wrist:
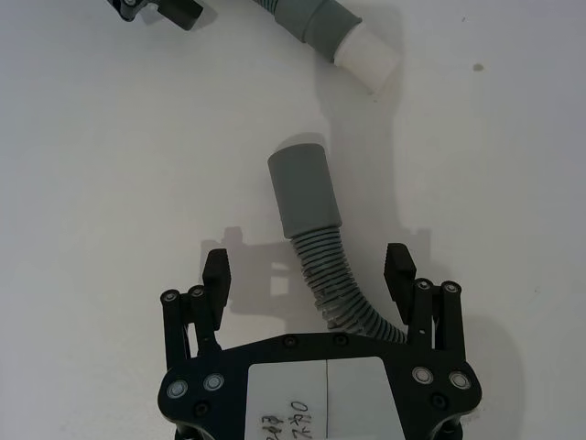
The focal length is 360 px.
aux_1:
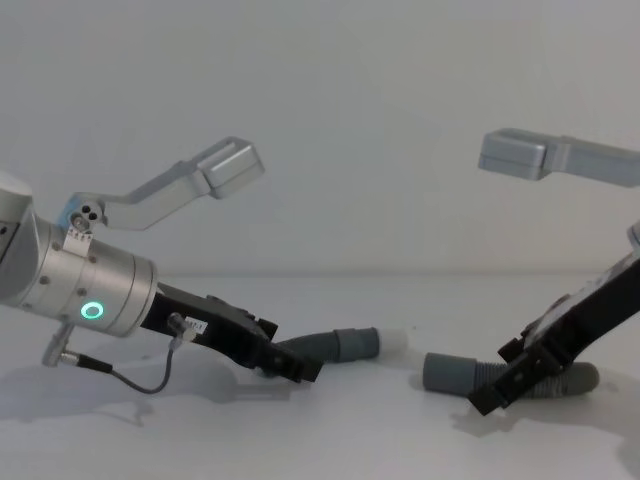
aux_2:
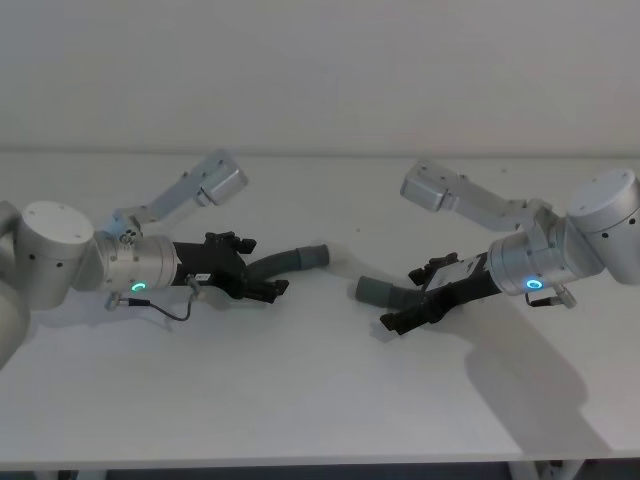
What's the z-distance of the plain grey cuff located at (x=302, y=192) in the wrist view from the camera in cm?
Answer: Roughly 14.5 centimeters
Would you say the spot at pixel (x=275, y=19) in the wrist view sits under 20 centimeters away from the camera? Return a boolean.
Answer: True
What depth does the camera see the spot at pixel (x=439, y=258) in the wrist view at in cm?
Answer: Roughly 15.9 centimeters
